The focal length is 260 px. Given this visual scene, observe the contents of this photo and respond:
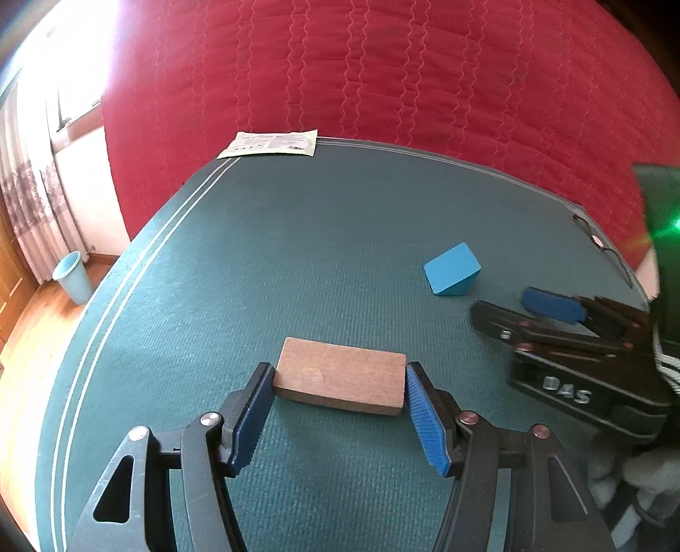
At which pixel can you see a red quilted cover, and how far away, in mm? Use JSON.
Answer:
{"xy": [382, 85], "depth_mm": 332}

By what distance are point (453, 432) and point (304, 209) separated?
0.715ft

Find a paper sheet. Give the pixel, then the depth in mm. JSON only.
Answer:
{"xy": [272, 144], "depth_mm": 341}

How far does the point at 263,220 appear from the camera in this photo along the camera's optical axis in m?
0.22

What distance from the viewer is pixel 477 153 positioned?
396 millimetres

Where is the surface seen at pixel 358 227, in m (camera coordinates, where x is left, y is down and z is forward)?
(-0.014, -0.062, 0.221)

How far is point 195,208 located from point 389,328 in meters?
0.22

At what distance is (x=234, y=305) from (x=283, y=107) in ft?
1.33

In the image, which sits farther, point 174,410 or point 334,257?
point 334,257

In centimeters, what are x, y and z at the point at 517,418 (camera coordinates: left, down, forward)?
(-10.5, 7.1, 12.0)

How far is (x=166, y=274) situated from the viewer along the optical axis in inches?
6.68

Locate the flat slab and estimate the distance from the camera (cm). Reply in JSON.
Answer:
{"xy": [340, 384], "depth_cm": 11.1}

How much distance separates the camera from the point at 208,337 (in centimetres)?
14.1

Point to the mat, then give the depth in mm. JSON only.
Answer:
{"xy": [297, 263], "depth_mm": 186}

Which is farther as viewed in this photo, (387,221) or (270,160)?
(270,160)

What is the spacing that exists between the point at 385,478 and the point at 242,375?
0.09 m

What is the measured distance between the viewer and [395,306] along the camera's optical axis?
16.9 cm

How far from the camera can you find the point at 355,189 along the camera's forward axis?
268mm

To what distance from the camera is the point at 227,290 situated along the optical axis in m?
0.17

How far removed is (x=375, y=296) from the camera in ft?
0.57

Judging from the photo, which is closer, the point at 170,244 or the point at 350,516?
the point at 350,516
